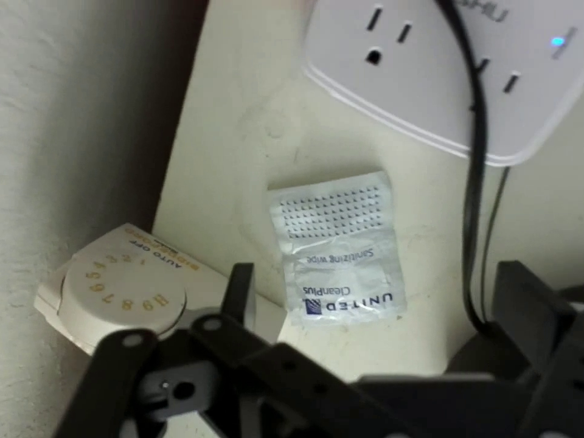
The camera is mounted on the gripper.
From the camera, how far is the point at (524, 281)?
14.0 centimeters
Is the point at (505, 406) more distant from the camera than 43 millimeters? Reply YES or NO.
YES
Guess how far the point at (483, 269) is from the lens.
23.3 centimeters
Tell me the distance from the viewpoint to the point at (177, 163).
24.4 centimeters
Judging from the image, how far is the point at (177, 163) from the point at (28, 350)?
14.9 centimeters
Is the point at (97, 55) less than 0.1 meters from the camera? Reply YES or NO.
NO
